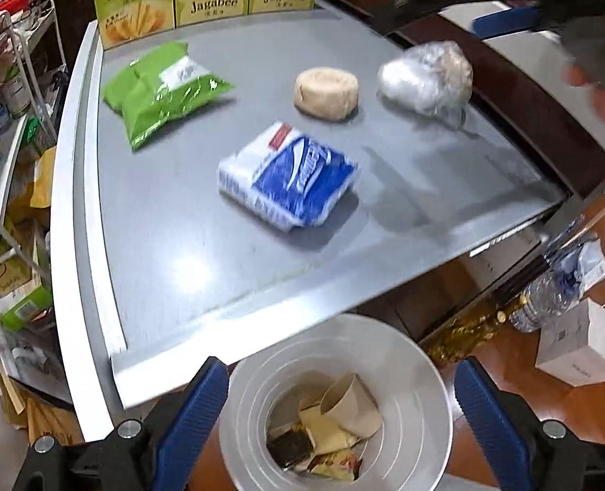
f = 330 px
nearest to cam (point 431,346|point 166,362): point 166,362
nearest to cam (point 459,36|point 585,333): point 459,36
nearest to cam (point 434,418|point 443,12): point 443,12
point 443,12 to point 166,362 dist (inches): 14.7
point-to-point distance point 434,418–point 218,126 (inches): 16.0
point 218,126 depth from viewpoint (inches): 9.3
